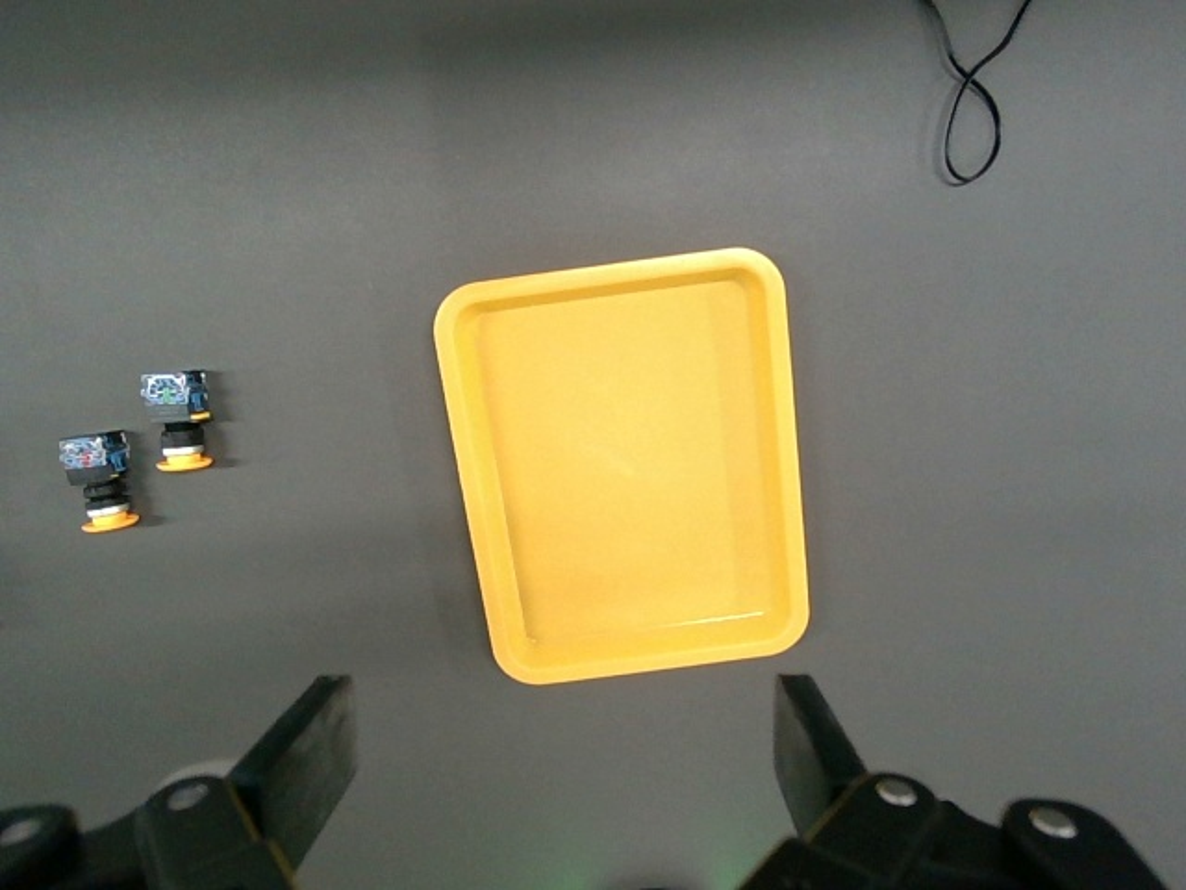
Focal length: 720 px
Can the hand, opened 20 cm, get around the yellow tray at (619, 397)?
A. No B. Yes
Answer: A. No
